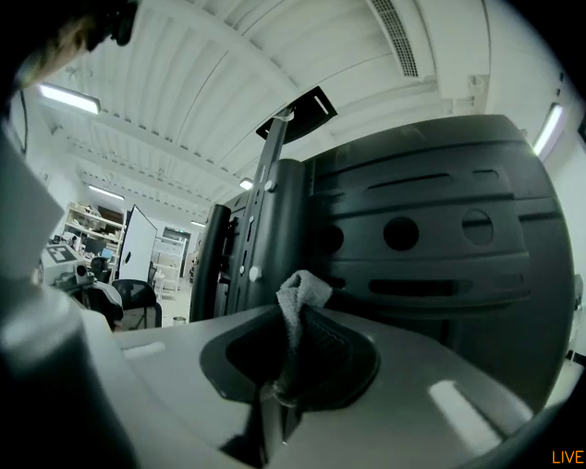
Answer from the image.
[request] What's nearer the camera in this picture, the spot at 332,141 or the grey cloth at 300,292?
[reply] The grey cloth at 300,292
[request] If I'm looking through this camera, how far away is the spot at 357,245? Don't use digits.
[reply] Twelve centimetres
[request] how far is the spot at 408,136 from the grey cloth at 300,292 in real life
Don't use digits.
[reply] Thirty-four centimetres
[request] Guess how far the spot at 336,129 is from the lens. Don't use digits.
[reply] One hundred thirty-five centimetres
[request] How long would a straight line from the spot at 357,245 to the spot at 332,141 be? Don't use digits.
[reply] One hundred seventy-five centimetres
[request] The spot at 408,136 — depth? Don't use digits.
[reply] Twenty centimetres
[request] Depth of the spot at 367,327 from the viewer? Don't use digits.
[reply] Six centimetres
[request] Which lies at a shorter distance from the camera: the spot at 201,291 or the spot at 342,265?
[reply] The spot at 342,265
